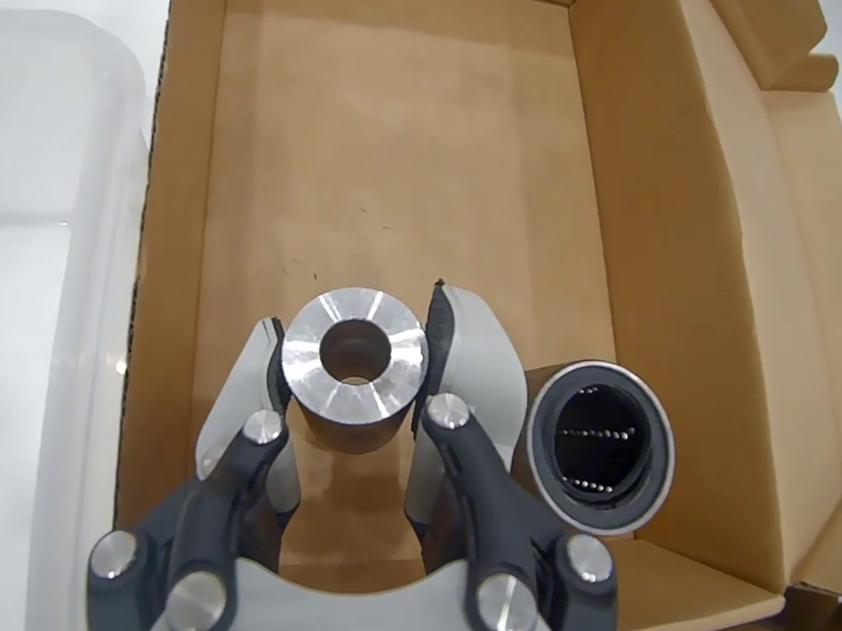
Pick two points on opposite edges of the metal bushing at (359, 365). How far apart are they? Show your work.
True size: about 3.6 cm
Edges: (296, 398), (423, 334)
Apparent size = sqrt((423 - 296)^2 + (398 - 334)^2) = 142 px
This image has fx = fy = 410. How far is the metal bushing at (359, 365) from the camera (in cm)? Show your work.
Distance from the camera = focal length * true size / apparent size = 410 * 3.6 / 142 = 10.4 cm
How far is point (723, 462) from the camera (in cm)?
15.2
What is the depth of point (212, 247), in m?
0.18
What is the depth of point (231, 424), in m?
0.09
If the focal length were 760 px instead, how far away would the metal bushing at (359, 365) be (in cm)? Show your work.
Distance from the camera = focal length * true size / apparent size = 760 * 3.6 / 142 = 19.3 cm
